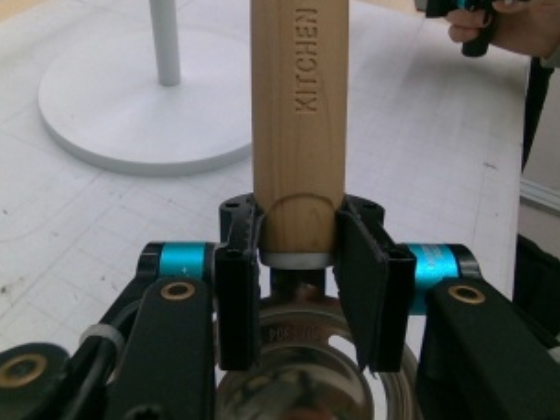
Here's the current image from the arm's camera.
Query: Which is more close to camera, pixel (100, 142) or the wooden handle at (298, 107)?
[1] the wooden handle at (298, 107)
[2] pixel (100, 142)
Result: 1
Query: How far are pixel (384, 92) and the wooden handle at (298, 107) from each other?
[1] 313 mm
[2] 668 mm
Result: 1
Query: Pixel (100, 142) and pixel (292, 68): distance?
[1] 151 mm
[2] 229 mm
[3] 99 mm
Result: 2
